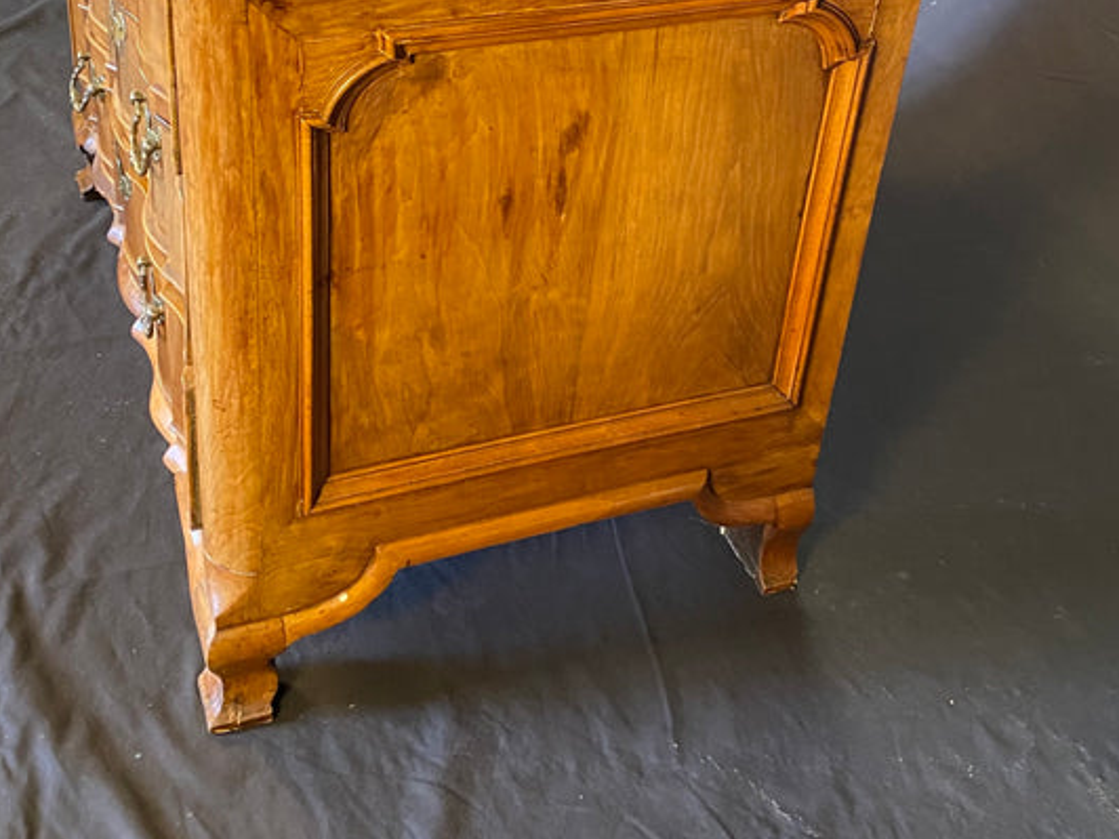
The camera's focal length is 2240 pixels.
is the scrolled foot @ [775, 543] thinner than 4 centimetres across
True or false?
False
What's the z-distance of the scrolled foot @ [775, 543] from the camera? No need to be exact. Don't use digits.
One hundred ninety-six centimetres
